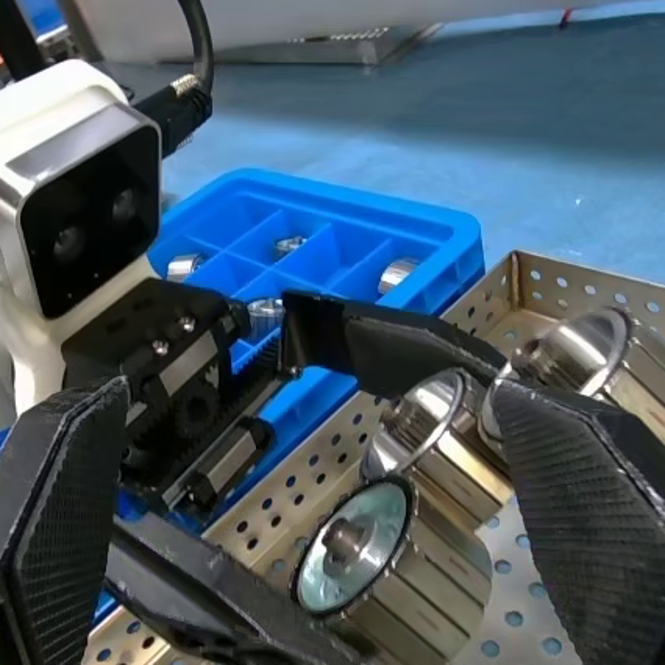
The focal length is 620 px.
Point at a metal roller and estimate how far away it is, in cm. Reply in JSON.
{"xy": [394, 578], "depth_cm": 11.4}
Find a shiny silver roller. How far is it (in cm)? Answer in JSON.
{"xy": [618, 372], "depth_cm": 11.8}
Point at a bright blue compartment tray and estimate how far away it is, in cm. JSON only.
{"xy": [230, 224], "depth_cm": 45.8}
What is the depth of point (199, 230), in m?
0.448
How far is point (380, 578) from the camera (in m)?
0.114
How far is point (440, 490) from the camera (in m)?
0.129
